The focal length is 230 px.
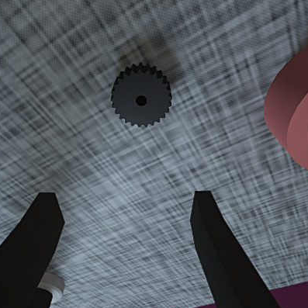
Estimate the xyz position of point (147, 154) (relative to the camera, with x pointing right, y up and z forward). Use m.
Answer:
(-0.009, 0.000, 0.264)

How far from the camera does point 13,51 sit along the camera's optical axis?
0.194m

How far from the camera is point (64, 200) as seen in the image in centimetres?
30.8

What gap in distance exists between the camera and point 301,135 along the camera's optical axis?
7.67 inches

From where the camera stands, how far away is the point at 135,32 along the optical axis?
18.7cm

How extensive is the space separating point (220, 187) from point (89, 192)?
17.0 cm

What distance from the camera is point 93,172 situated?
279 millimetres

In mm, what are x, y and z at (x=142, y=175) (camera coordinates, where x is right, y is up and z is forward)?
(-15, -27, 284)

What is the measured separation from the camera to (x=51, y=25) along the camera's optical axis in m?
0.183

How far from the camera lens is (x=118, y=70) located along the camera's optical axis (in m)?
0.206

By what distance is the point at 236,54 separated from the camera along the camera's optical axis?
19.9 cm

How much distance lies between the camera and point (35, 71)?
8.06 inches

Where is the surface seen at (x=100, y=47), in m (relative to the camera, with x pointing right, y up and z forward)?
(-0.047, 0.092, 0.194)

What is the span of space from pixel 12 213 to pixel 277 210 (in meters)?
0.371
